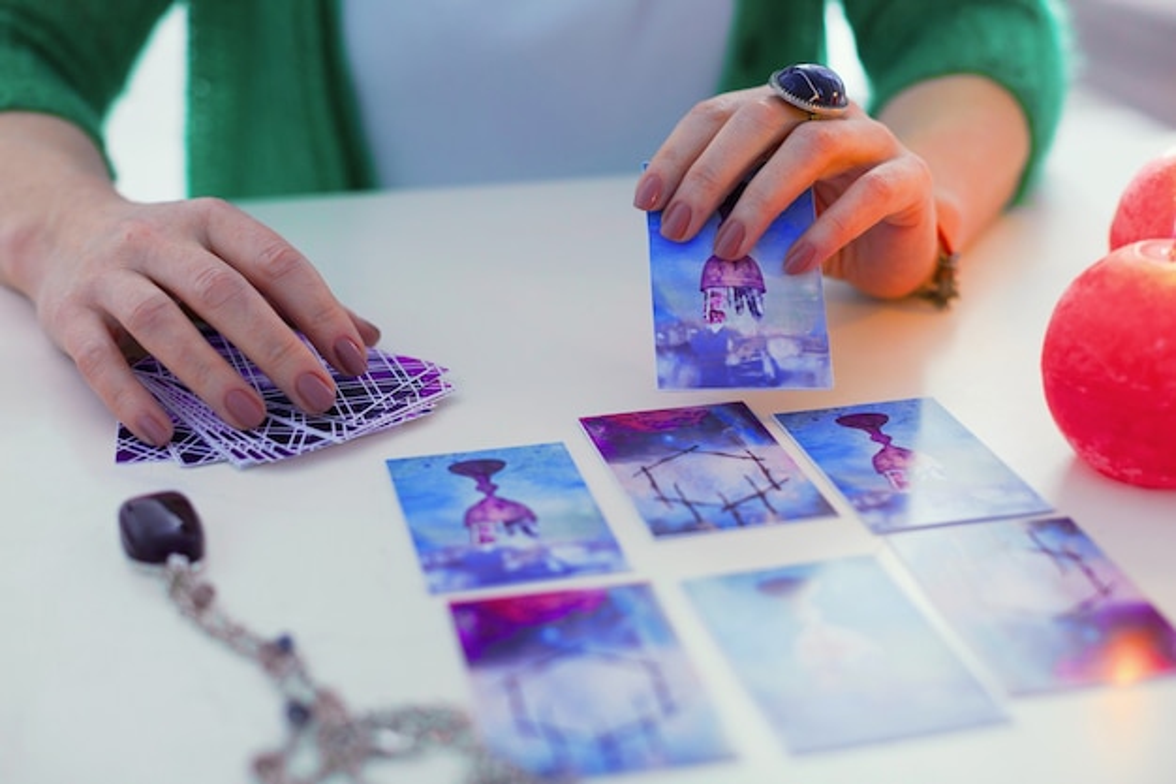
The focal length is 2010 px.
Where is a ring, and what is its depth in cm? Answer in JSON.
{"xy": [812, 89], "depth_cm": 78.6}
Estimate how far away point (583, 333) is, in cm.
82.6
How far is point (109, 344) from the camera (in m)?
0.760
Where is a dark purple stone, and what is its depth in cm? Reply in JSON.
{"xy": [160, 529], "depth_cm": 66.3}
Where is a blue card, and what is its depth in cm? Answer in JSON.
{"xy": [840, 657], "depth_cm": 61.8}
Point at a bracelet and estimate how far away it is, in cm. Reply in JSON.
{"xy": [942, 277], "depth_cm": 86.1}
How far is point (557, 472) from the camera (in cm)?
71.4
